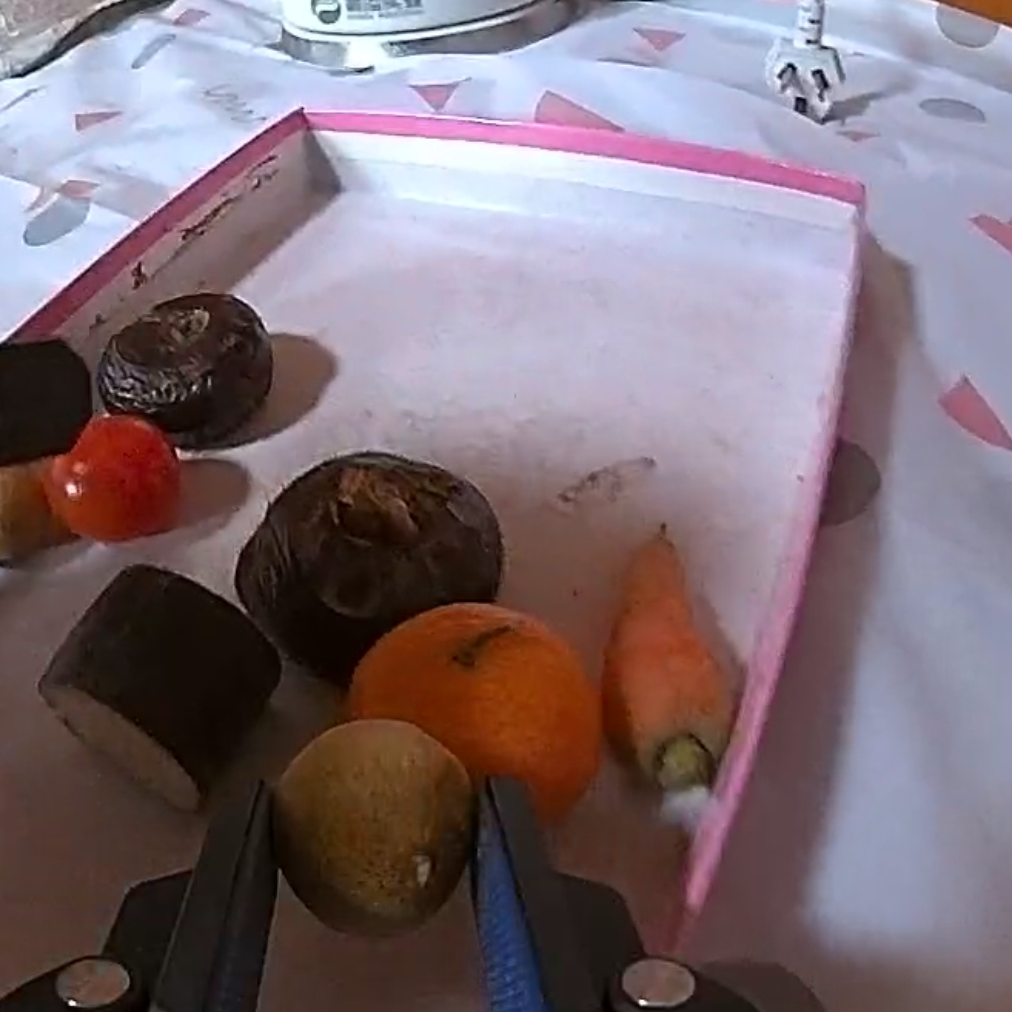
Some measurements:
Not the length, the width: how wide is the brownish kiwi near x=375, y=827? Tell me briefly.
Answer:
The brownish kiwi near x=375, y=827 measures 2.6 centimeters across.
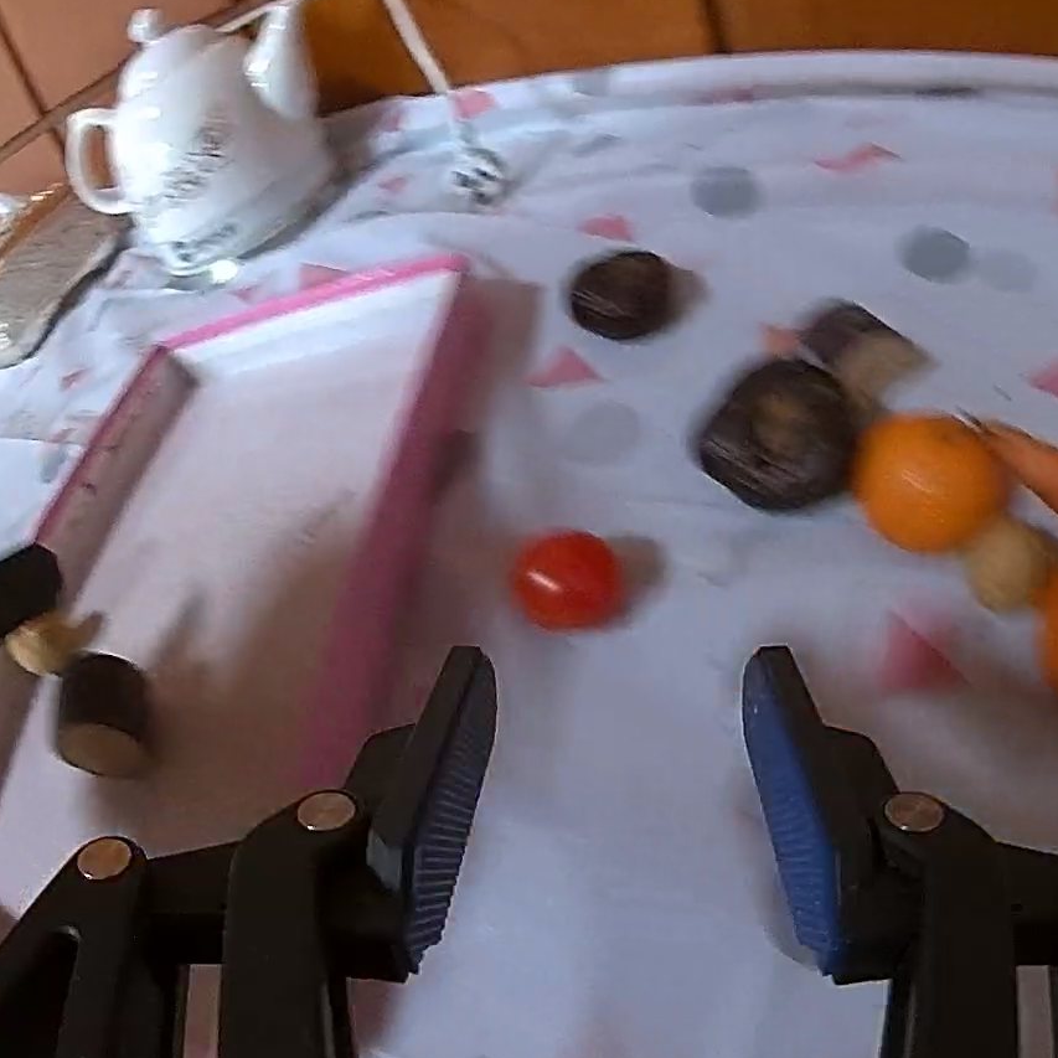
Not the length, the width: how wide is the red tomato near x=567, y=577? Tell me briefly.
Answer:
The red tomato near x=567, y=577 measures 3.0 centimeters across.
